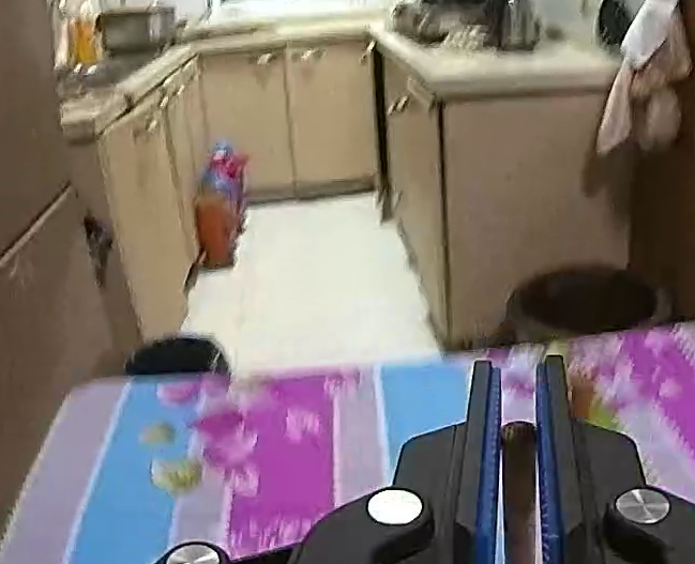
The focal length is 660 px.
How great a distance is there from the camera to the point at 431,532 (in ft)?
0.265

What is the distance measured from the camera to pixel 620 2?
1505mm

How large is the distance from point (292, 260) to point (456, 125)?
3.820ft

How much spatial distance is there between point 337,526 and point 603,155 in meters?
1.656

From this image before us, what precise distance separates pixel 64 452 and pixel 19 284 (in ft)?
1.486

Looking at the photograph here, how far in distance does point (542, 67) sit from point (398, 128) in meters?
0.735

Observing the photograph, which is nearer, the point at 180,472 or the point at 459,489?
the point at 459,489

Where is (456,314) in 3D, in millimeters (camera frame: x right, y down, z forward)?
(290, 87, 1750)

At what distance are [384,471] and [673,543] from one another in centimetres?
41.6

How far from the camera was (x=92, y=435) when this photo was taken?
0.532 meters

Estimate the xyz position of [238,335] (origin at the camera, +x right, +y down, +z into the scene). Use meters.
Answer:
(-0.349, 0.171, 2.070)

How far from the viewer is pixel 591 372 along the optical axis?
0.533 m

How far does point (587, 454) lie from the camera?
0.304 feet

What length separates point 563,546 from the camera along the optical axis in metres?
0.076

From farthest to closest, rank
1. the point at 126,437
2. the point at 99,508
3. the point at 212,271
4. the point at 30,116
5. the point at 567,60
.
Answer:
the point at 212,271 → the point at 567,60 → the point at 30,116 → the point at 126,437 → the point at 99,508

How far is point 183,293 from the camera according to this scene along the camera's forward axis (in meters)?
2.193

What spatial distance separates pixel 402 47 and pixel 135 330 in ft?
3.833

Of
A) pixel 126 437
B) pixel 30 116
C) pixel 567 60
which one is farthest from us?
pixel 567 60

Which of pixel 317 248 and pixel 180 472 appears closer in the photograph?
pixel 180 472

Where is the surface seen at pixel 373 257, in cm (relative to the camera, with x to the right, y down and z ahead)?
(9.7, -9.2, 249.0)

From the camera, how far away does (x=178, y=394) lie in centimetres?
57.6

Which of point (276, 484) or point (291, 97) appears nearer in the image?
point (276, 484)

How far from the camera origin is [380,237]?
263.7 centimetres
